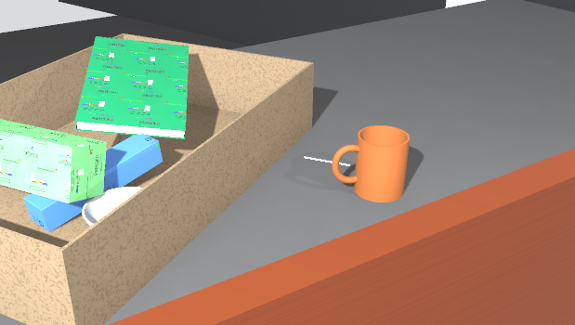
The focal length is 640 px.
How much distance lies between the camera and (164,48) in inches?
42.79

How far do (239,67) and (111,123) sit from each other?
297 millimetres

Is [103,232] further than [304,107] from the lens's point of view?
No

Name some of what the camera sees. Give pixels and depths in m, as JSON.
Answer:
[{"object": "book", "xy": [135, 89], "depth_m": 0.986}, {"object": "box", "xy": [32, 159], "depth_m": 0.802}, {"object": "mug", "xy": [377, 163], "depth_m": 0.878}]

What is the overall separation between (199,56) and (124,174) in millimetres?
350

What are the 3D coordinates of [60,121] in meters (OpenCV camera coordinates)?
(-0.400, -0.073, 1.106)

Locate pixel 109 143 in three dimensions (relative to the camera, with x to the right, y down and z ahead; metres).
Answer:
(-0.299, -0.032, 1.055)

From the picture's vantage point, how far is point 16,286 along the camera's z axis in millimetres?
647

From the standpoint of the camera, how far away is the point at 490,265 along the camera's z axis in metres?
0.318

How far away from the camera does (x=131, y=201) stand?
0.672m

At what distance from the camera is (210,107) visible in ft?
3.926

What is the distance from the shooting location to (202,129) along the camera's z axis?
110.8 centimetres

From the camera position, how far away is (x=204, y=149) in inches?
31.25

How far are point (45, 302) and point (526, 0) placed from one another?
1738mm

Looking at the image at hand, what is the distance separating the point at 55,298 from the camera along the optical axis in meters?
0.625

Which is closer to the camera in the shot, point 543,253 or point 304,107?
point 543,253

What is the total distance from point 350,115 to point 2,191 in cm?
60.7
